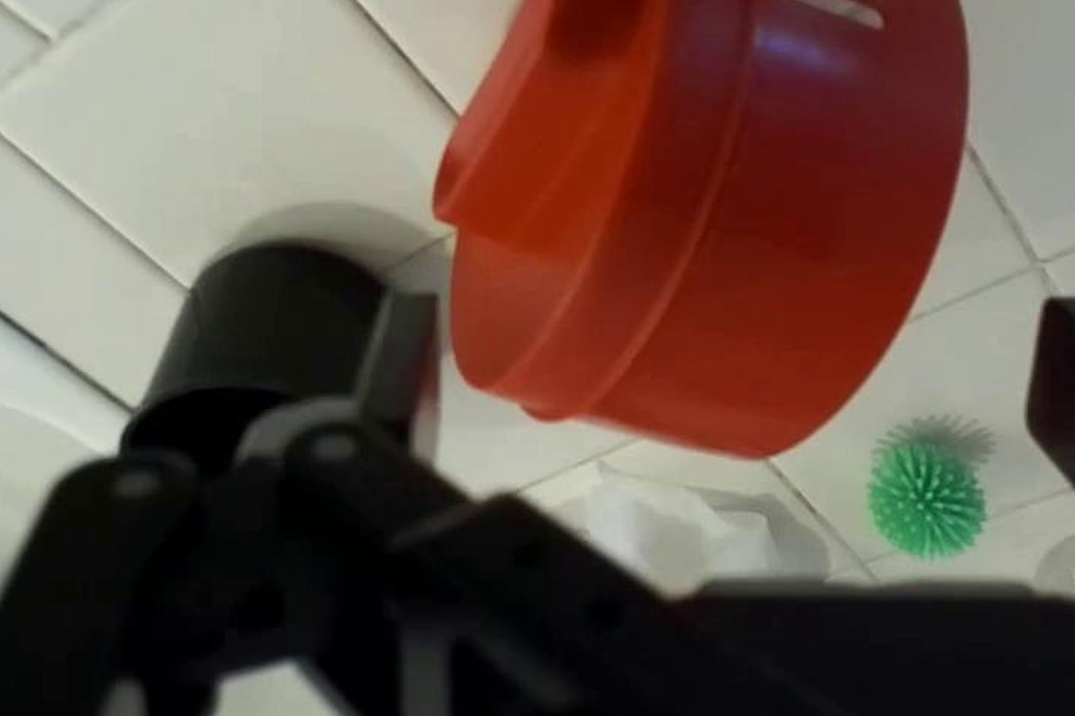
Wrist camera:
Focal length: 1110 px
A grasp on the green spiky ball requires a jaw opening of about four centimetres.
From the lens, the green spiky ball is about thirty-seven centimetres away.
Between the red round container and the black cup, the one more in the foreground is the red round container.
